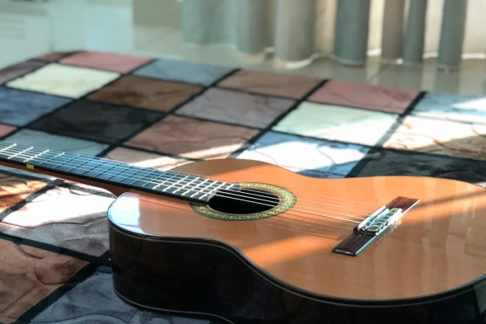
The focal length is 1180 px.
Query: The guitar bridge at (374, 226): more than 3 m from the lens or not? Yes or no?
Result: no
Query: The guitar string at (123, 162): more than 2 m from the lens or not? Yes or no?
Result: no
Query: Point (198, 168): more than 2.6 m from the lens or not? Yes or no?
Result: no
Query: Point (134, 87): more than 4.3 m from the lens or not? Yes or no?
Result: no
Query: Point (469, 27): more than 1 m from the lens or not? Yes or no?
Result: yes
